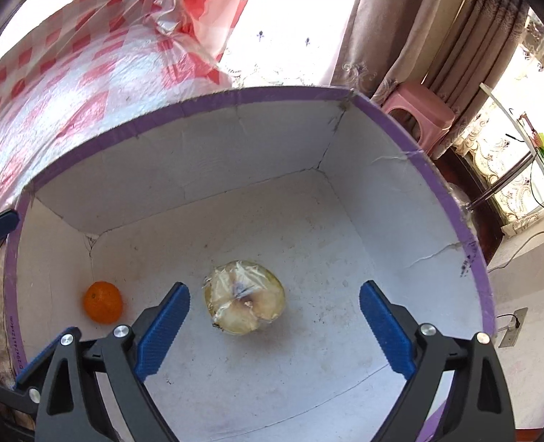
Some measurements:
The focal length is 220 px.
(1) So how far away from us is the spot at pixel <350, 379> in this picture? Report lengths in cm. Digits only.
Solution: 16.6
(2) What's the z-distance of the spot at pixel <318, 162> from the camera? Report lengths in cm. Digits only.
Solution: 26.4
(3) Which is at a greater distance from the camera, the spot at pixel <415, 171> or the spot at pixel <253, 47>?
Solution: spot at pixel <253, 47>
(4) Given the spot at pixel <403, 162> and the spot at pixel <199, 97>, return the one farther from the camera.
Solution: spot at pixel <403, 162>
(5) Estimate the true distance between the spot at pixel <305, 128> and the spot at pixel <415, 171>. Report lengths in cm. Digits only.
Solution: 11.1
(6) distance from camera to the spot at pixel <305, 128>? Report lengths in cm. Digits only.
Solution: 20.4
